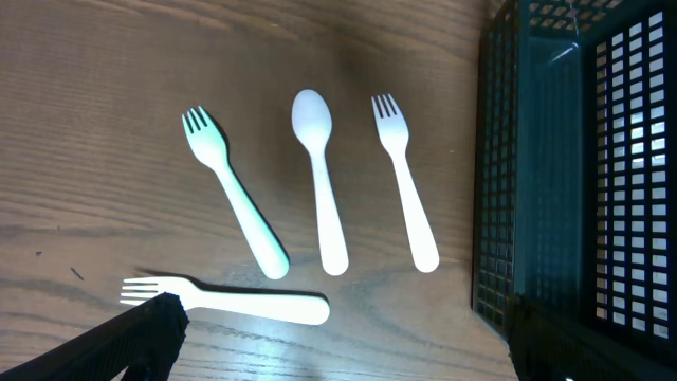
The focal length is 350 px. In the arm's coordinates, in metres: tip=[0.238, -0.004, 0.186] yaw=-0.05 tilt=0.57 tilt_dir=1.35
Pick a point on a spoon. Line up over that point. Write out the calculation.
Spoon: pixel (311, 116)
Spot straight below the gripper: (313, 255)
Error right in the image ≈ -0.005 m
Error up in the image ≈ 0.117 m
Image right, in the arm's axes = (cos(yaw), sin(yaw)) = (cos(-0.05), sin(-0.05)) = (0.999, -0.050)
Image up, in the arm's axes = (-sin(yaw), cos(yaw)) = (0.050, 0.999)
Move = error right · image right + error up · image up = -0.005 · (0.999, -0.050) + 0.117 · (0.050, 0.999) = (0.001, 0.117) m
Target = tip + move = (0.238, -0.004) + (0.001, 0.117) = (0.239, 0.113) m
Length of the move = √(0.001² + 0.117²) = 0.117 m
Lined up before the move (within 0.02 m)? 0.117 ≥ 0.02, so no
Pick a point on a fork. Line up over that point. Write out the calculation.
Fork: pixel (391, 125)
Spot straight below the gripper: (313, 255)
Error right in the image ≈ 0.065 m
Error up in the image ≈ 0.113 m
Image right, in the arm's axes = (cos(yaw), sin(yaw)) = (cos(-0.05), sin(-0.05)) = (0.999, -0.050)
Image up, in the arm's axes = (-sin(yaw), cos(yaw)) = (0.050, 0.999)
Move = error right · image right + error up · image up = 0.065 · (0.999, -0.050) + 0.113 · (0.050, 0.999) = (0.071, 0.110) m
Target = tip + move = (0.238, -0.004) + (0.071, 0.110) = (0.309, 0.106) m
Length of the move = √(0.071² + 0.110²) = 0.131 m
Lined up before the move (within 0.02 m)? 0.131 ≥ 0.02, so no
